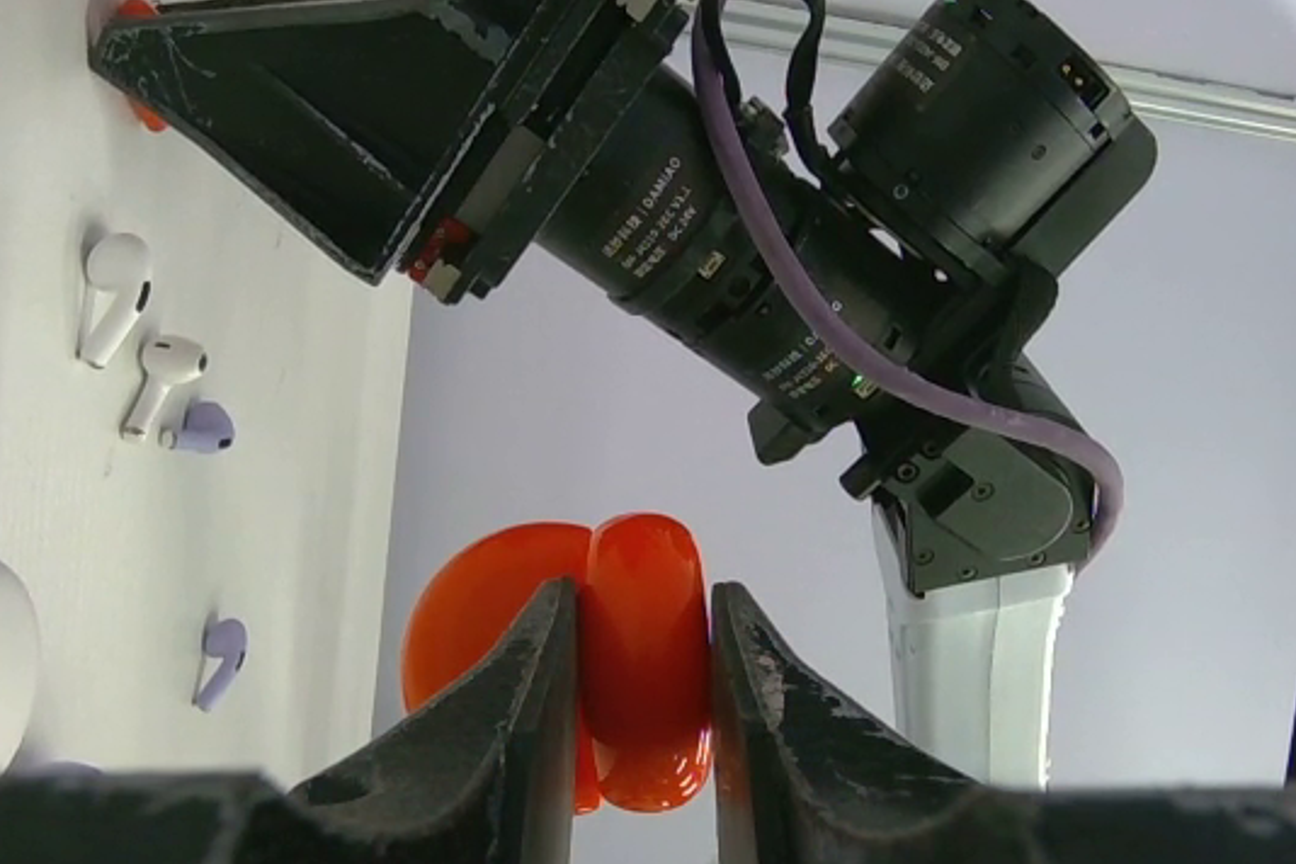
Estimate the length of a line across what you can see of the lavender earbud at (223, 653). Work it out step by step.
Physical size ≈ 2.9 cm
Opposite edges: (217, 701), (228, 619)
Size in the image = √((228 - 217)² + (701 - 619)²) = 83 px
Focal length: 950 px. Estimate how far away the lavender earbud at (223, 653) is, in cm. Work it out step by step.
Distance from the camera = focal length · physical size / size in the image = 950 · 2.9 / 83 = 33.2 cm
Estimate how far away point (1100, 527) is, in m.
0.291
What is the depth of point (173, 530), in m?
0.295
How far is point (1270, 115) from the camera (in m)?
0.897
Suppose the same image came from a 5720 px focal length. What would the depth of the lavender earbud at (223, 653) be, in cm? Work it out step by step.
Distance from the camera = focal length · physical size / size in the image = 5720 · 2.9 / 83 = 199.9 cm
